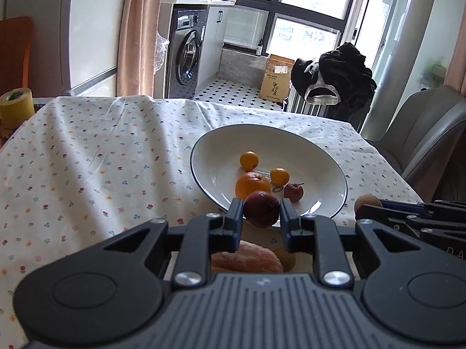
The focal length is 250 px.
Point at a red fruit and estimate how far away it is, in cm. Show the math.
Pixel: (260, 209)
Edge pixels: (261, 190), (261, 228)
Size in the image = 228 - 190 = 38 px
True size ≈ 2.2 cm
Distance = focal length × true size / size in the image = 250 × 2.2 / 38 = 14.5 cm
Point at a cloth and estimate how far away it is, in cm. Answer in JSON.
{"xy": [90, 169], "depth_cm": 27.3}
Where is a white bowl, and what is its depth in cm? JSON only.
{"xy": [215, 165], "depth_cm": 33.1}
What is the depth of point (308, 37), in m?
2.66
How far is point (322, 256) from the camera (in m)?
0.07
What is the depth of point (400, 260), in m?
0.06
